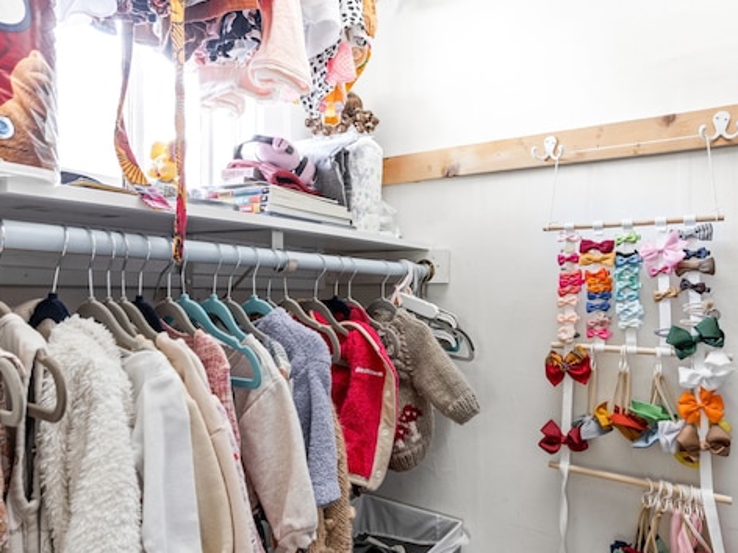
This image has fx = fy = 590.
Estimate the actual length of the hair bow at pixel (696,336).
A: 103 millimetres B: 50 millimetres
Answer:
A: 103 millimetres
